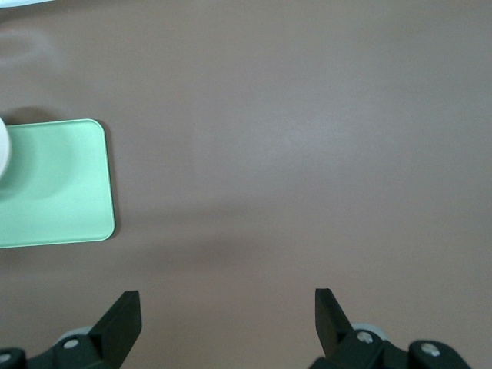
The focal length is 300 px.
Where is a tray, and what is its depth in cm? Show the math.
Location: (55, 184)
Opposite edges: (48, 122), (58, 243)
Size in the image = √((58 − 48)² + (243 − 122)²) = 121 px
Real size ≈ 26.7 cm
Distance from the camera = focal length × real size ÷ size in the image = 300 × 26.7 ÷ 121 = 66.2 cm
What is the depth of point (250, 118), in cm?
63.4
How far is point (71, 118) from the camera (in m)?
0.643
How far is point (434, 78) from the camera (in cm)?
61.9
